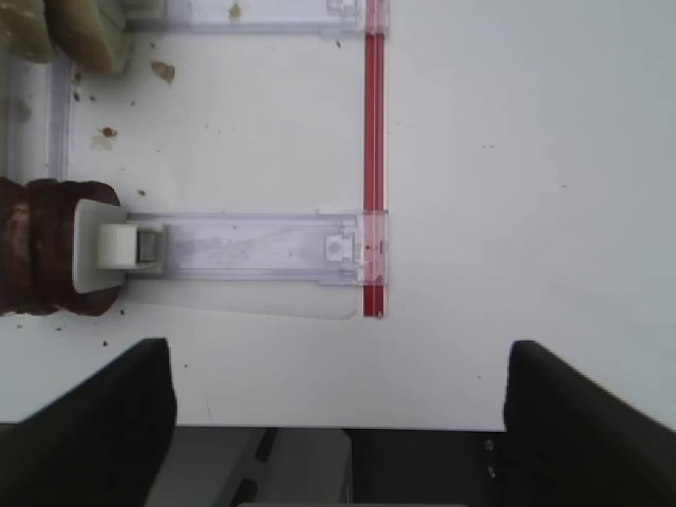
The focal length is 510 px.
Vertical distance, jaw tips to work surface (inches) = 5.7
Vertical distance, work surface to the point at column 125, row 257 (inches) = 1.7
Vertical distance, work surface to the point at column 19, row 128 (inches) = 0.0
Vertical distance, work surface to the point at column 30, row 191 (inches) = 1.9
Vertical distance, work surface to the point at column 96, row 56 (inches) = 1.6
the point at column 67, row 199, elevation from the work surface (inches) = 1.9
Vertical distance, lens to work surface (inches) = 10.4
